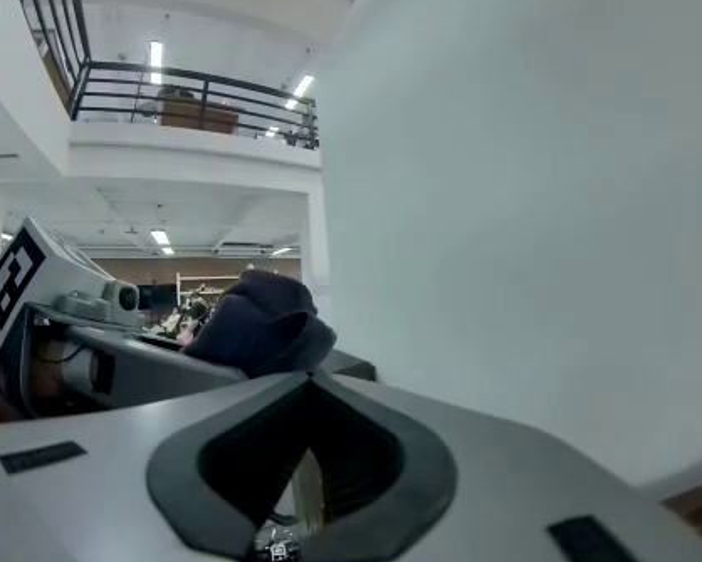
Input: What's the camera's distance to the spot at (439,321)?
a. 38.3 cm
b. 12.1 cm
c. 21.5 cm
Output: a.
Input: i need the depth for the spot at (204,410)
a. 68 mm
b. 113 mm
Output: a.
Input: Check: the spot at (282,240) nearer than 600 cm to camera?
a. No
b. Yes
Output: b.
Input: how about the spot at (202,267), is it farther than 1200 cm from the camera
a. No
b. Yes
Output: a.
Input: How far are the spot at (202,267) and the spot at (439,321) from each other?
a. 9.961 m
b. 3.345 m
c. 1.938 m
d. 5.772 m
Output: d.
